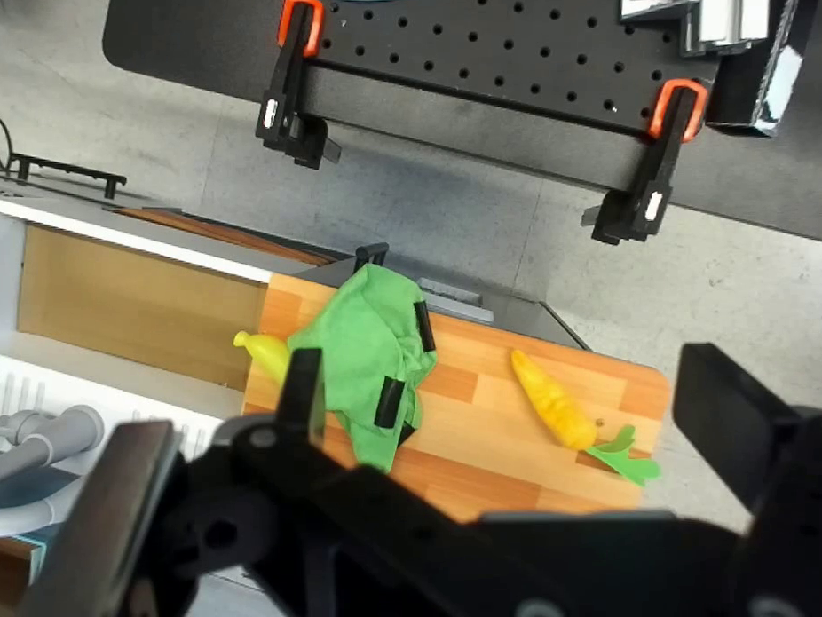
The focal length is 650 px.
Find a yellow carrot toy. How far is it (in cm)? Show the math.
Location: (573, 427)
Edge pixels: (511, 357), (590, 447)
Span in the image = sqrt((590 - 511)^2 + (447 - 357)^2) = 120 px
True span ≈ 10.3 cm
Depth = focal length * true span / span in the image = 650 * 10.3 / 120 = 55.8 cm
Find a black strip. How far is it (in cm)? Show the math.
Location: (395, 387)
Edge pixels: (383, 427), (394, 379)
Span in the image = sqrt((394 - 383)^2 + (427 - 379)^2) = 49 px
True span ≈ 4.5 cm
Depth = focal length * true span / span in the image = 650 * 4.5 / 49 = 59.7 cm
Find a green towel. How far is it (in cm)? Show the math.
Location: (363, 334)
Edge pixels: (338, 291), (419, 424)
Span in the image = sqrt((419 - 338)^2 + (424 - 291)^2) = 156 px
True span ≈ 14.6 cm
Depth = focal length * true span / span in the image = 650 * 14.6 / 156 = 60.8 cm
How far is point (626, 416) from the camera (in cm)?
60.5
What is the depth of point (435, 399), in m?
0.633
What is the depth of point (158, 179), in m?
1.276
